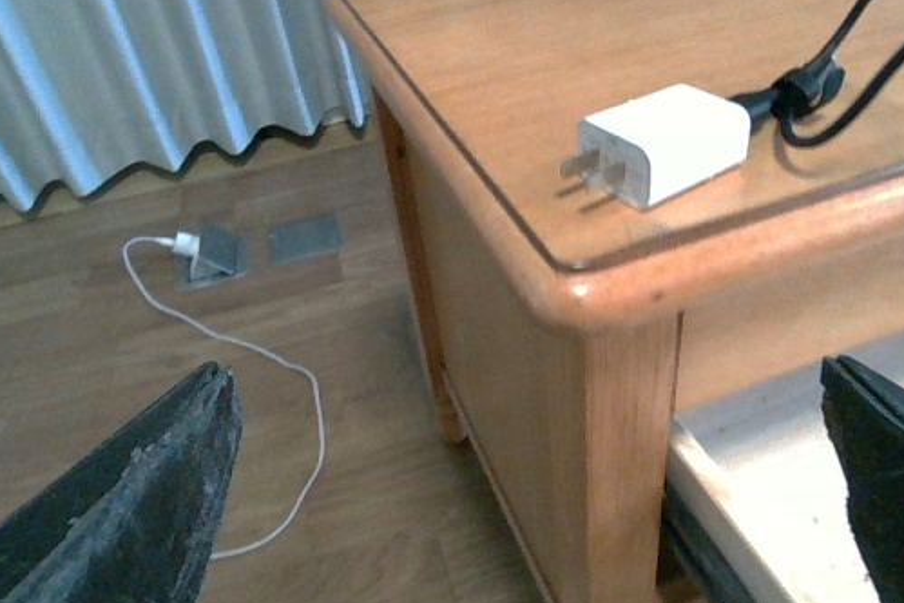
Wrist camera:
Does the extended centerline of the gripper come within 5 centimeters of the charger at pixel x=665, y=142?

No.

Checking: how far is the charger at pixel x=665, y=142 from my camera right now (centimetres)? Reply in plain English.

Around 23.4 centimeters.

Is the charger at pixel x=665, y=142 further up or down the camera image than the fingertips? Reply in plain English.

In the camera image, the charger at pixel x=665, y=142 appears further up.

